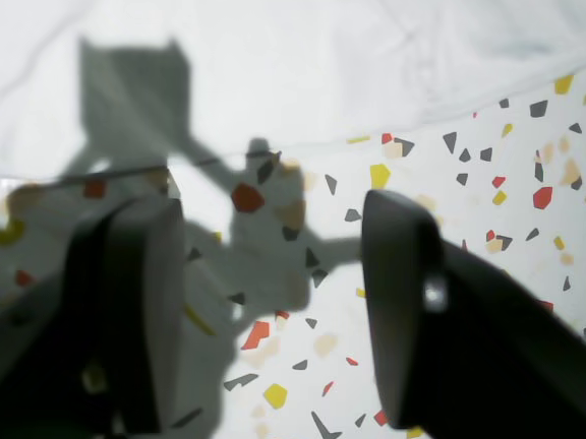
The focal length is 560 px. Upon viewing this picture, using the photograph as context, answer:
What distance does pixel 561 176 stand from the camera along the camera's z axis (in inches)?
12.61

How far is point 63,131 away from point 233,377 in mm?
131

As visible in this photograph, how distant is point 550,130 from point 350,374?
17.0 cm

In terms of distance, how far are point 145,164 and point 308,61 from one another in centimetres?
8.3

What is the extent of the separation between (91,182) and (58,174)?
12mm

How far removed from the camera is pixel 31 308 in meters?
0.08

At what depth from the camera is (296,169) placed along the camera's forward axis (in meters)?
0.25

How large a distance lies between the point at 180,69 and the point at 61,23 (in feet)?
0.15

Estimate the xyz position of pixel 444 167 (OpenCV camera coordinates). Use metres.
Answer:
(0.075, -0.026, 0.285)

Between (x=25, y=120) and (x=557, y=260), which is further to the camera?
(x=557, y=260)

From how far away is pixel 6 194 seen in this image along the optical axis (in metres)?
0.20

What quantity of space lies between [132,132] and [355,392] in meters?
0.17

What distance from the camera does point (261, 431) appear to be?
267 millimetres

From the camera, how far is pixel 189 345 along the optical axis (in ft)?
0.80

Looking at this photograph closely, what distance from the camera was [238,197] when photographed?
0.793 ft

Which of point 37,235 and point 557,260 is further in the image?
point 557,260

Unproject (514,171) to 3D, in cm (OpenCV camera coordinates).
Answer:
(11.7, -2.5, 30.4)

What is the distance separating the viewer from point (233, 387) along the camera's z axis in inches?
10.08

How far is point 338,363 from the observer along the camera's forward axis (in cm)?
27.9

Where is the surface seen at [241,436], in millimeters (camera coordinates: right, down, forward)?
(-25, 105, 262)
